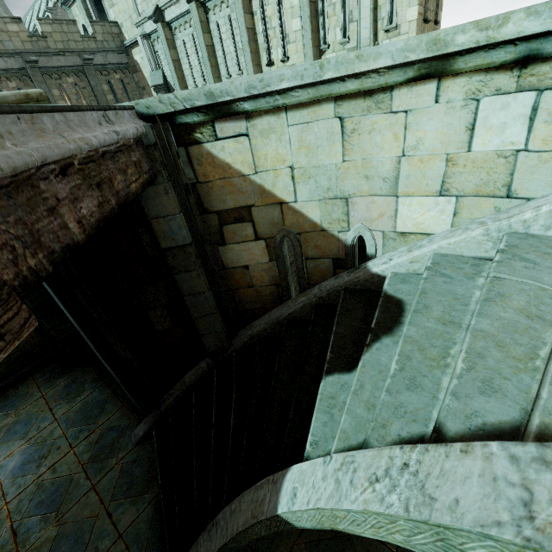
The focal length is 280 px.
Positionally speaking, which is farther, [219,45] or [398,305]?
[219,45]

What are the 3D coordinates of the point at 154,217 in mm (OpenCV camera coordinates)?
(-1352, -650, 3080)

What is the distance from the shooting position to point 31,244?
1.15m

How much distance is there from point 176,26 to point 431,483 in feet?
75.5

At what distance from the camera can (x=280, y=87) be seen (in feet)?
8.55

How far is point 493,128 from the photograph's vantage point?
2.26 metres

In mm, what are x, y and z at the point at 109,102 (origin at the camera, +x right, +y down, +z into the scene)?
(-12022, -12584, 19984)

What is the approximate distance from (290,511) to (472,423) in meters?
1.06

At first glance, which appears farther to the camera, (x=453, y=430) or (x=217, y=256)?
(x=217, y=256)

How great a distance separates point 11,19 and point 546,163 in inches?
995

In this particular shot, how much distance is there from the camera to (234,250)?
3797mm

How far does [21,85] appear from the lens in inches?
647

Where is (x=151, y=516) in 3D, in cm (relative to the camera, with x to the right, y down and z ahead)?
(-168, 323, 371)

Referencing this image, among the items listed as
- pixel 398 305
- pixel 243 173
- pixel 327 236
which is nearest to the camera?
pixel 398 305

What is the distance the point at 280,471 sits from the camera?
1.88 metres

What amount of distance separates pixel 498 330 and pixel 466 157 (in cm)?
176

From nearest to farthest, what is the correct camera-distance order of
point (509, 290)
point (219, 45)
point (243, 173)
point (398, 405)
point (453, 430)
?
point (453, 430)
point (398, 405)
point (509, 290)
point (243, 173)
point (219, 45)

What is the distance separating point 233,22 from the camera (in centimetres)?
1434

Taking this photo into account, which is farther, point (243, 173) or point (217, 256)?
point (217, 256)

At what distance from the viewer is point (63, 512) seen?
3.92 metres

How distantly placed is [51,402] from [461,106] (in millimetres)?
8041

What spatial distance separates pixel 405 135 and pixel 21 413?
26.4 ft

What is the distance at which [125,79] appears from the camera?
803 inches
